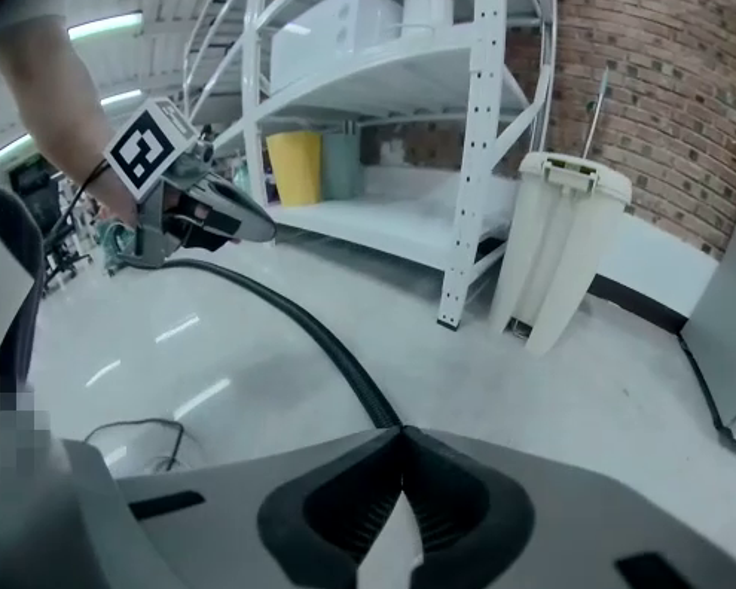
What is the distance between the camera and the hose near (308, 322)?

53.3 cm

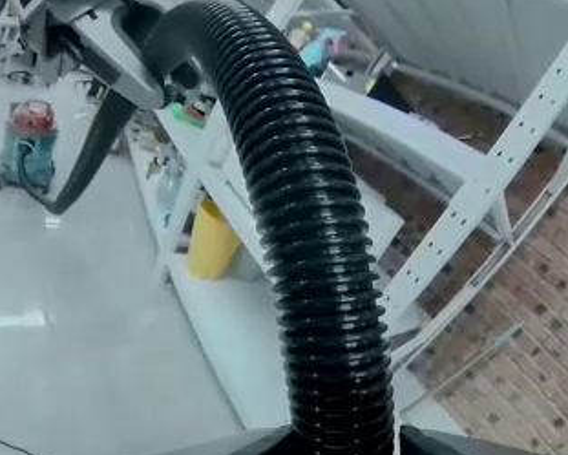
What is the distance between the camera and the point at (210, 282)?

120.0 cm

